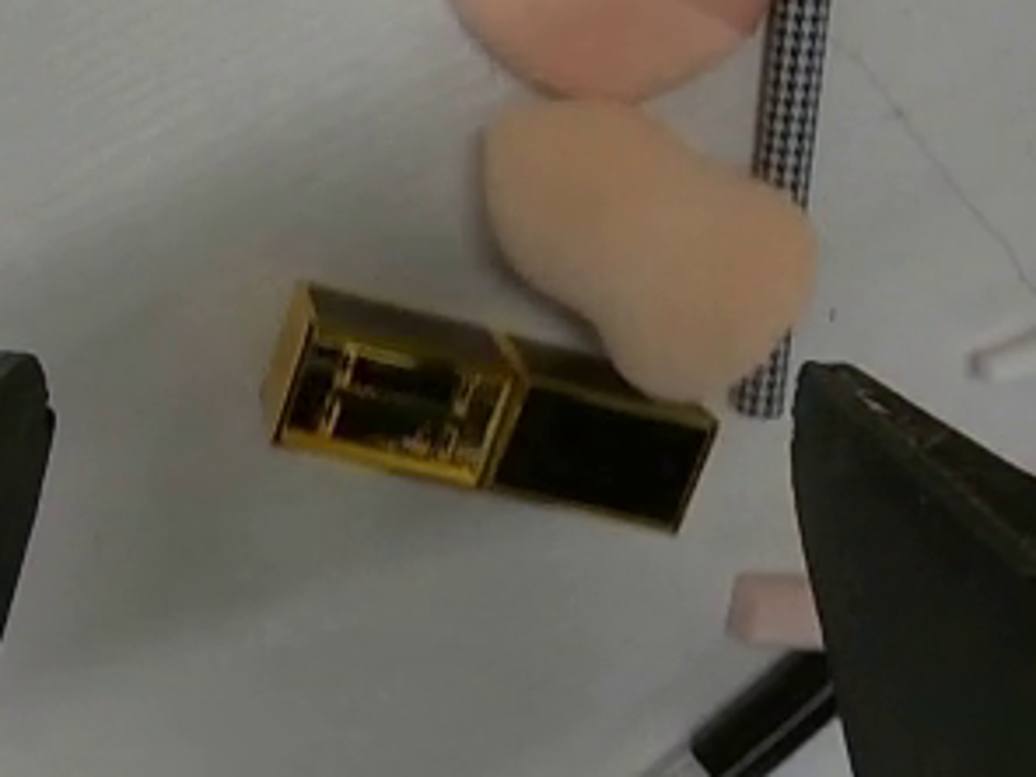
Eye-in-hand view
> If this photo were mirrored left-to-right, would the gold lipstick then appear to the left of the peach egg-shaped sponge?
no
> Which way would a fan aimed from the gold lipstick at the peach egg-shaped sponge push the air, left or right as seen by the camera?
right
